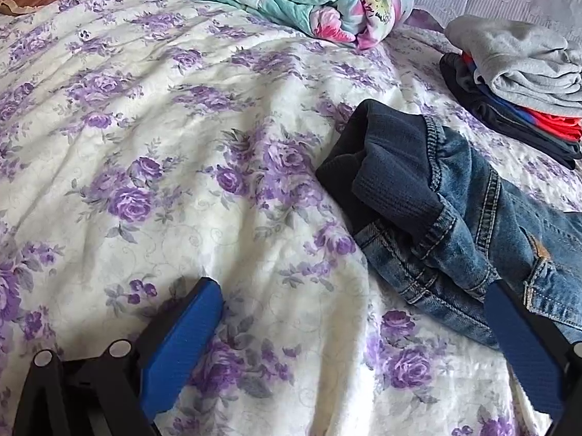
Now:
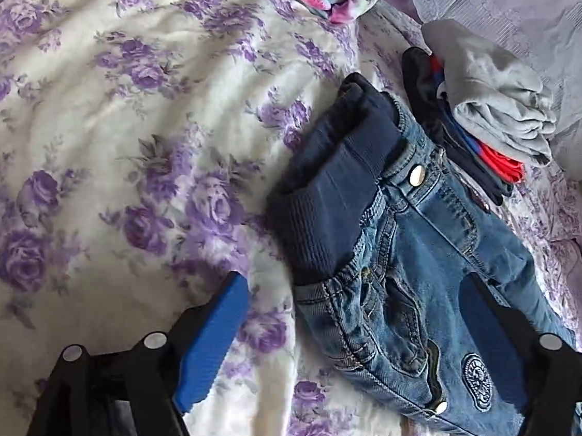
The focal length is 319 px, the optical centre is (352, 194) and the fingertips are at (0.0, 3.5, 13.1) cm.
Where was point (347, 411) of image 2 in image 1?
[440, 340]
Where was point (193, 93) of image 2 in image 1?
[257, 105]
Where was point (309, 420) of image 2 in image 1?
[402, 346]
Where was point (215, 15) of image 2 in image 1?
[259, 62]
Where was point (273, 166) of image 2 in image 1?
[328, 142]
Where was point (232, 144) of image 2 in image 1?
[296, 127]
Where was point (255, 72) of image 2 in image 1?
[303, 87]
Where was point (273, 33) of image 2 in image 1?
[310, 64]
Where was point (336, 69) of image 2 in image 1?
[374, 80]
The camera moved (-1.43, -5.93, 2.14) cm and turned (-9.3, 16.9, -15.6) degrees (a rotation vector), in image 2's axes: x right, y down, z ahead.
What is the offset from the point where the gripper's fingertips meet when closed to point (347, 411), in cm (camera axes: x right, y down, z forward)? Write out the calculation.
Match in image 1: (440, 340)
Lens distortion: too large to triangulate
Depth ≈ 13.3 cm
Right of the camera ≈ -0.2 cm
Down from the camera ≈ 10.9 cm
From the fingertips = (right, down, depth) - fingertips = (-0.2, 10.9, 13.3) - (0.0, 3.5, 13.1) = (-0.2, 7.4, 0.2) cm
Between the fingers? no
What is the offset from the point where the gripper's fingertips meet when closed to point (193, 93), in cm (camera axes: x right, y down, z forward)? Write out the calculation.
Match in image 1: (257, 105)
Lens distortion: significant, but it mostly cancels in the depth
With the camera's turn undone = (257, 105) rotated by (9.3, -16.9, 15.6) degrees = (174, -14)
Disparity in y = -14 - 93 = -107 px
Pixels from centre = -14 - 194 = -208 px
Depth = (focal length × move down - pixels from centre × move ahead) / disparity = (319 × (-5.93) - (-208) × 2.14) / (-107) = (-1891.67 - (-445.12)) / (-107) = -1446.55 / (-107) = 13.5 cm
Right of the camera ≈ -7.7 cm
Down from the camera ≈ -4.9 cm
From the fingertips = (right, down, depth) - fingertips = (-7.7, -4.9, 13.5) - (0.0, 3.5, 13.1) = (-7.7, -8.4, 0.4) cm
Between the fingers? no
